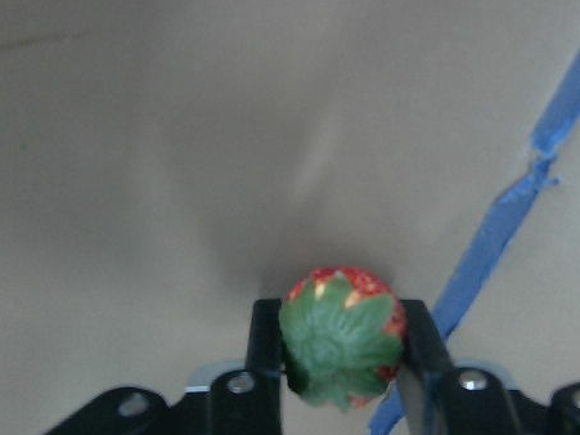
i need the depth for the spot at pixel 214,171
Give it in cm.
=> 12.8
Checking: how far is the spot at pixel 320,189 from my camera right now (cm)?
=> 13.3
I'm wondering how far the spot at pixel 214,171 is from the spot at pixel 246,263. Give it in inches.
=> 1.1
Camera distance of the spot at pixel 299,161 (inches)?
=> 5.0
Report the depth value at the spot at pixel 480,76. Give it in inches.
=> 4.7
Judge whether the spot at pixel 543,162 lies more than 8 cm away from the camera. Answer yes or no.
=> yes
